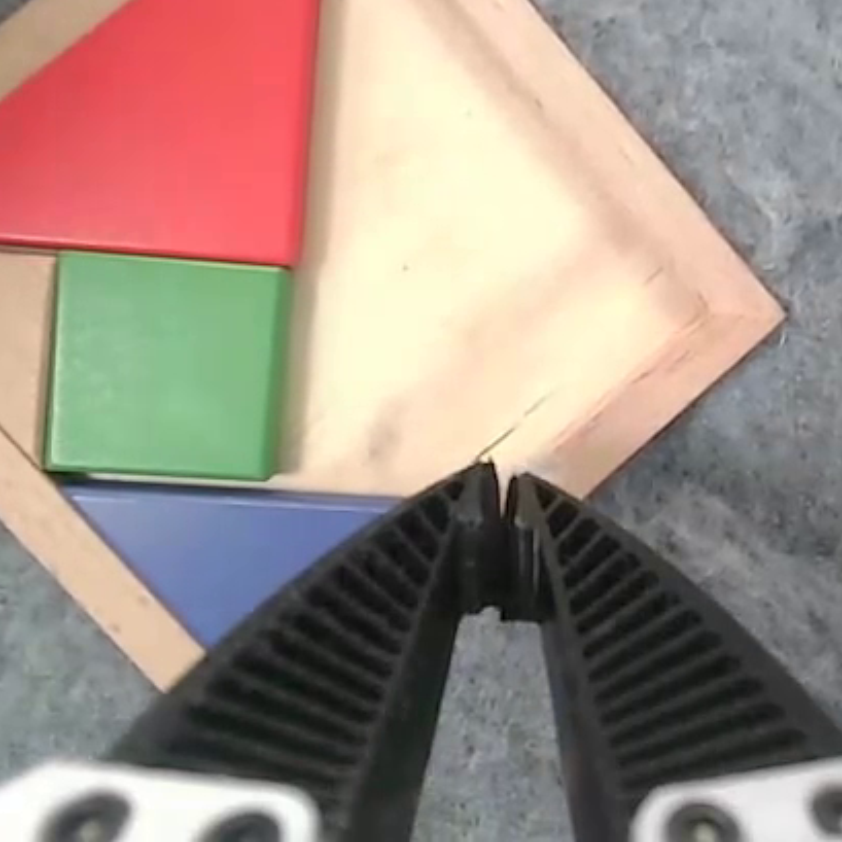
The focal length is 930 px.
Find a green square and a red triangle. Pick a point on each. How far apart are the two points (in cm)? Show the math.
Green square: at (169, 363), depth ≈ 15.6 cm
Red triangle: at (161, 122), depth ≈ 15.7 cm
Offset in the image plane ≈ 4.0 cm
Depth offset = 15.7 − 15.6 = 0.1 cm
Straight-line distance = √(offset in the image plane² + depth offset²) = √(4.0² + 0.1²) = 4.0 cm
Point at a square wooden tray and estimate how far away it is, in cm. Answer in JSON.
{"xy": [554, 71], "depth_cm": 16.9}
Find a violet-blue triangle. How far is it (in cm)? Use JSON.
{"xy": [229, 542], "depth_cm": 15.9}
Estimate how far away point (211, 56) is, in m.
0.159
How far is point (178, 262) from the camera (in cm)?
15.7
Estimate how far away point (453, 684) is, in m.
0.170
